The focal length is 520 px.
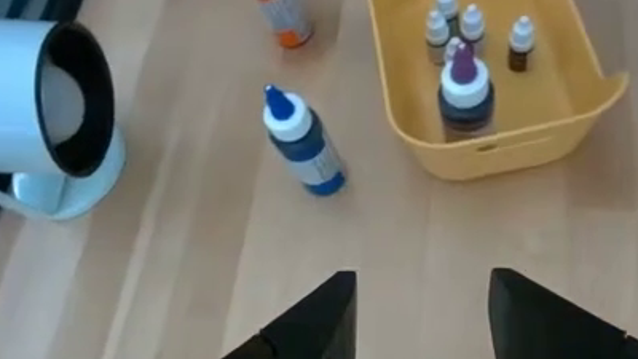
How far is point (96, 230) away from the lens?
445 millimetres

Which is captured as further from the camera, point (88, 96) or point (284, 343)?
point (88, 96)

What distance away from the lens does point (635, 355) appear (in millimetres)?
64

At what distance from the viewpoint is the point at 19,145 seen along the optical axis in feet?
1.15

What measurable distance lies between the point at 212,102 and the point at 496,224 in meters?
0.27

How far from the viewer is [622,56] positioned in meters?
0.38

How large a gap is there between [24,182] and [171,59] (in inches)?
6.47

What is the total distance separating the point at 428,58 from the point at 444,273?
179 mm

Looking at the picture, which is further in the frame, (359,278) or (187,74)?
(187,74)

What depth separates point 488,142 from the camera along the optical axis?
299 mm

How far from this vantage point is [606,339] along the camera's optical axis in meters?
0.07

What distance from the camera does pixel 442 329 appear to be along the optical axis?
33.0 centimetres

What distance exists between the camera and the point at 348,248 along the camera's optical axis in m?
0.38

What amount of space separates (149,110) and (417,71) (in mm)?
242

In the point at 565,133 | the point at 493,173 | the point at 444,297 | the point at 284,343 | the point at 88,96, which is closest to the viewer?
the point at 284,343

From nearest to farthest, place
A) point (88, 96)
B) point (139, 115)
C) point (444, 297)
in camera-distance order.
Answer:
point (444, 297) → point (88, 96) → point (139, 115)

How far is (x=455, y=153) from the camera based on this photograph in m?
0.31

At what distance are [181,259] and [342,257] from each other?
12.9 centimetres

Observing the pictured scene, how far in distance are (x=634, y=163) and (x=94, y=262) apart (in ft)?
1.37

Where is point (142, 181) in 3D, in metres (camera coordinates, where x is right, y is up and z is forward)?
(-0.147, -0.002, 0.454)

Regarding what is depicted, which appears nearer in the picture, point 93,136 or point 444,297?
point 444,297

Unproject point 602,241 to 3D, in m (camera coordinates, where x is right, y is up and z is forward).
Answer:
(0.188, -0.041, 0.323)

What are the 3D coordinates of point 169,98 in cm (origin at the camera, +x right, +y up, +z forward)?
(-13.2, 7.2, 48.6)
